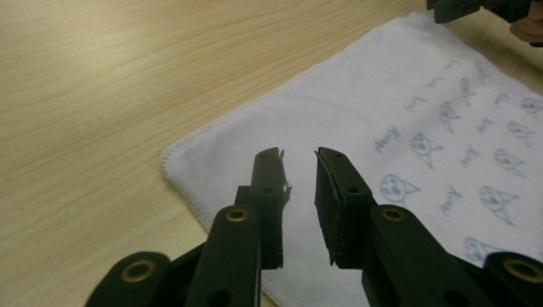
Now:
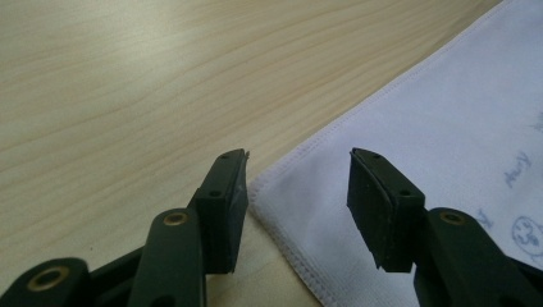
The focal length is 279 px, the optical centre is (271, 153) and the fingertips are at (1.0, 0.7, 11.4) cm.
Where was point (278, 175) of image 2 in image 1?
[184, 146]
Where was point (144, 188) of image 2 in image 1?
[72, 161]
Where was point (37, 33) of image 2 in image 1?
out of view
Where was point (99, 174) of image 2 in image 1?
[30, 151]
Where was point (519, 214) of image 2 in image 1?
[387, 172]
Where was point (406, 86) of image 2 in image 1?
[308, 79]
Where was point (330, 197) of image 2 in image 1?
[234, 165]
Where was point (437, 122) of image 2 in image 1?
[333, 105]
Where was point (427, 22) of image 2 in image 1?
[335, 27]
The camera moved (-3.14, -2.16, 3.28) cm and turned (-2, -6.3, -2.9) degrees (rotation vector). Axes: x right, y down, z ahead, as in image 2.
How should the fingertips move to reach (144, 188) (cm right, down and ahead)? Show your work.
Match in image 1: (72, 161)
Lens distortion: small
Corrected for the turn = (72, 161) rotated by (2, 6.3, 2.9) degrees = (115, 142)
Parallax in y = 142 - 188 = -46 px
Pixels from centre = 142 - 153 = -11 px
Depth = (focal length * move down - pixels from centre * move ahead) / parallax = (279 * (-2.16) - (-11) * 3.28) / (-46) = (-602.64 - (-36.08)) / (-46) = -566.56 / (-46) = 12.3 cm
Right of the camera = (x - centre x) * depth / focal length = (144 - 271) * 12.3 / 279 = -5.6 cm
Down from the camera = (y - centre y) * depth / focal length = (188 - 153) * 12.3 / 279 = 1.5 cm
Offset = (right, down, depth) - fingertips = (-5.6, 1.5, 12.3) - (1.0, 0.7, 11.4) = (-6.6, 0.8, 0.9) cm
Between the fingers? no
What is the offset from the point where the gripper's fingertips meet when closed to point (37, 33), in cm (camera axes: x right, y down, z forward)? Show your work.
Match in image 1: out of view, so can't triangulate
Estimated depth ≈ 15.3 cm
Right of the camera ≈ -13.0 cm
Down from the camera ≈ -6.7 cm
Offset = (right, down, depth) - fingertips = (-13.0, -6.7, 15.3) - (1.0, 0.7, 11.4) = (-14.0, -7.4, 3.9) cm
Between the fingers? no
